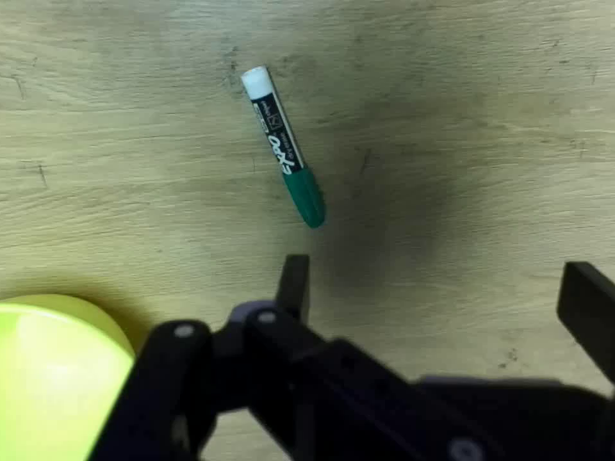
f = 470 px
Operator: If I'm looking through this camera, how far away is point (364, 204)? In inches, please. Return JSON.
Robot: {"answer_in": 15.0}
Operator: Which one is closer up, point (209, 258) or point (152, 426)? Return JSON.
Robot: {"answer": "point (152, 426)"}
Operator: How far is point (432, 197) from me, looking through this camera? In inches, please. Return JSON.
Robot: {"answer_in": 15.0}
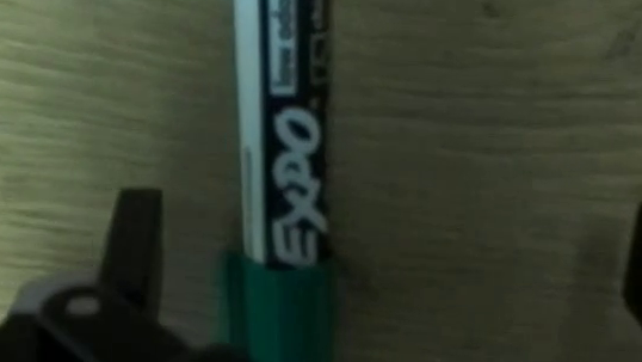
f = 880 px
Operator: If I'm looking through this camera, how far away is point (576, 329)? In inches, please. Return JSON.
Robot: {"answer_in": 7.8}
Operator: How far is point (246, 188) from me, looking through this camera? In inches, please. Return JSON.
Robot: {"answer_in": 7.0}
